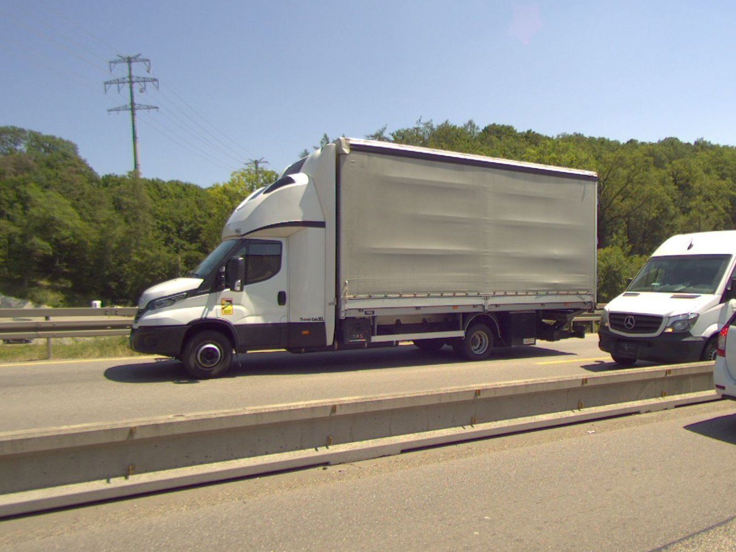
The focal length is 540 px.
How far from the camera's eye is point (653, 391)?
255 inches

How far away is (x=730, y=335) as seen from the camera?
497 centimetres

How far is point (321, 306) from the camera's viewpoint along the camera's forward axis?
362 inches

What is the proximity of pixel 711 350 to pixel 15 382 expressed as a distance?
888 centimetres

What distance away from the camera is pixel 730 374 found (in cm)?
498

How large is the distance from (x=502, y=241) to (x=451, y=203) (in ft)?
4.59

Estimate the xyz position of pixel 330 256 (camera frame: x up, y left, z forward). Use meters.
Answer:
(0.33, 0.65, 9.51)

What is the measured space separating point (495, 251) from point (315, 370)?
13.9ft

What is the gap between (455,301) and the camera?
10.1m

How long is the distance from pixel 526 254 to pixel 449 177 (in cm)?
235

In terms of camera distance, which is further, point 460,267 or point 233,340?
point 460,267

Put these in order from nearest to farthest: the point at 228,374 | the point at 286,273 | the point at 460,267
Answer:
the point at 228,374, the point at 286,273, the point at 460,267

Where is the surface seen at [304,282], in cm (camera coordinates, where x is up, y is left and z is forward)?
(-11, 104, 893)

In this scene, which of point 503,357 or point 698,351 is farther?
point 503,357

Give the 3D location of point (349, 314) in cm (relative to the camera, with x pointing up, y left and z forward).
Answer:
(-64, 31, 930)

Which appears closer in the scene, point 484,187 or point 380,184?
point 380,184

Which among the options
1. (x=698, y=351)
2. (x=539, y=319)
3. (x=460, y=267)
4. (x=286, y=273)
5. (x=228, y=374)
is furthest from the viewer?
(x=539, y=319)

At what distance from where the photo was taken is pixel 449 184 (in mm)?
9934

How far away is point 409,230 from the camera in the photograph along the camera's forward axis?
9579mm

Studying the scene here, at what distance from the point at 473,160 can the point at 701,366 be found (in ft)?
19.0

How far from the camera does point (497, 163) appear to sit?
10.3 m

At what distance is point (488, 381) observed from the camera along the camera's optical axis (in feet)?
25.7

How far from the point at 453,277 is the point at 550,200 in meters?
2.93
